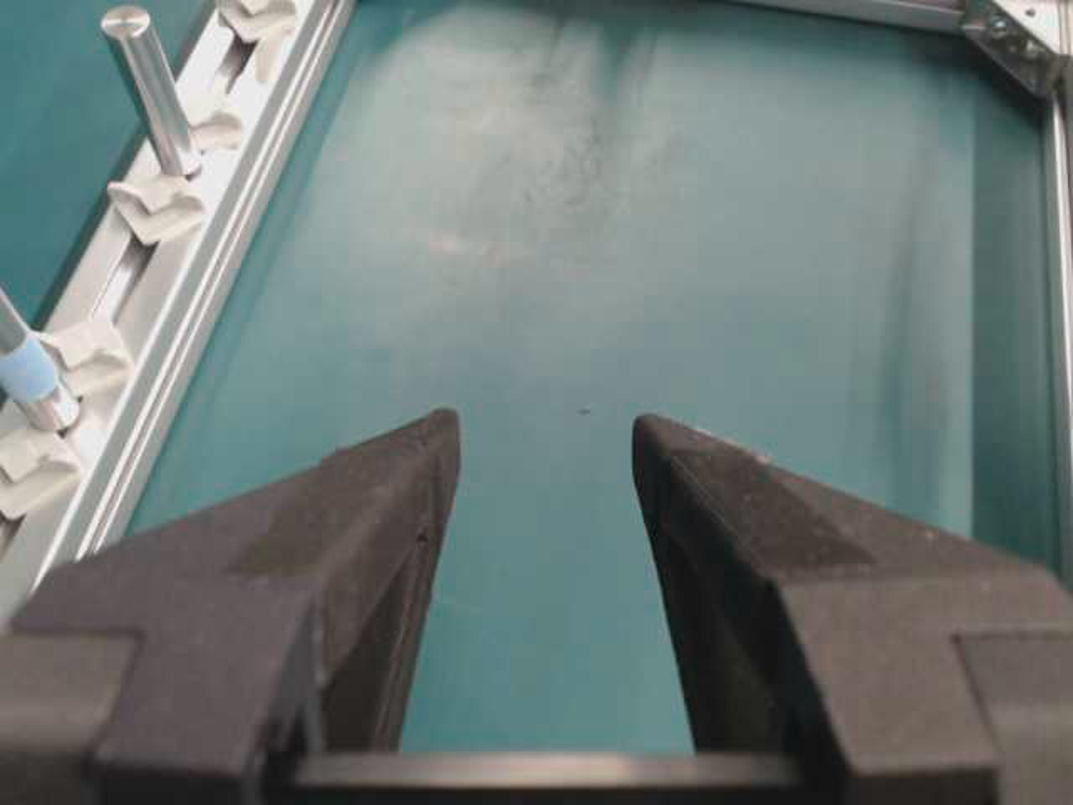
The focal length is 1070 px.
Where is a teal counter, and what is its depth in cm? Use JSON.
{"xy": [673, 220], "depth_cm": 32.9}
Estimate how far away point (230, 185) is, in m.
0.303
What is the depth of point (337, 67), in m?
0.360
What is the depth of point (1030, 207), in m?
0.334
